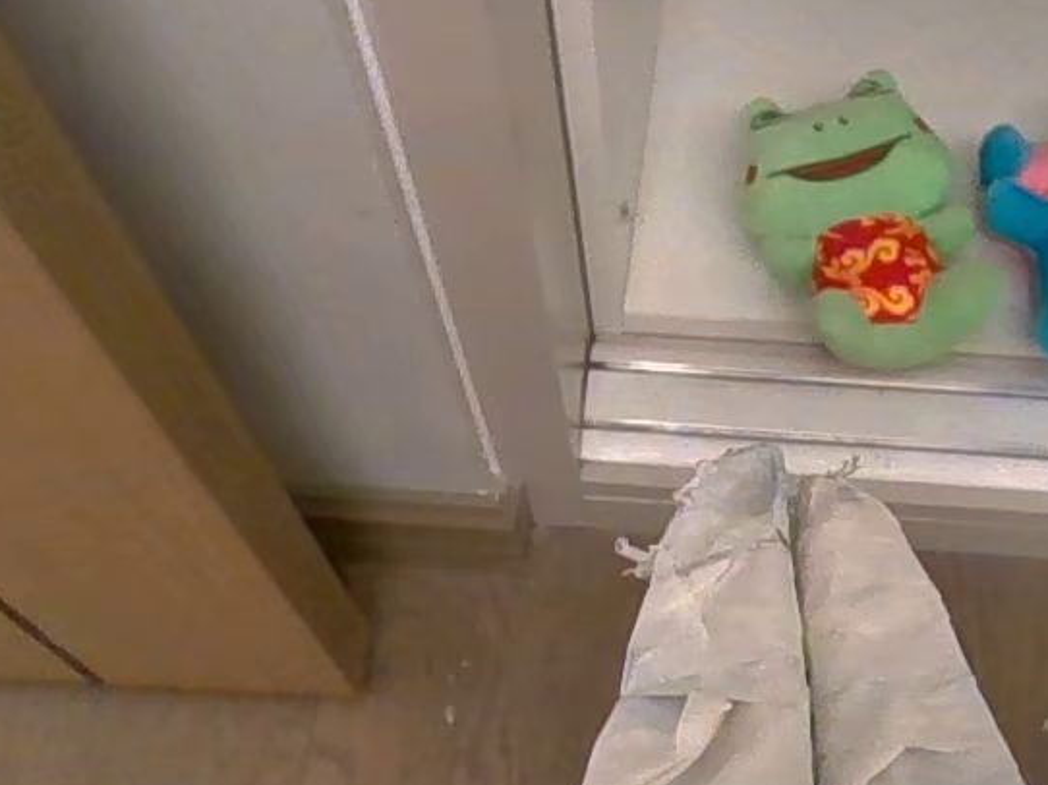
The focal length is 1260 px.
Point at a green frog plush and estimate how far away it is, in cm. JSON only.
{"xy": [859, 229], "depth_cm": 71.7}
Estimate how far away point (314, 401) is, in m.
0.647
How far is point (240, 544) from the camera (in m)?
0.535
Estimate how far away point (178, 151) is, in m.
0.476
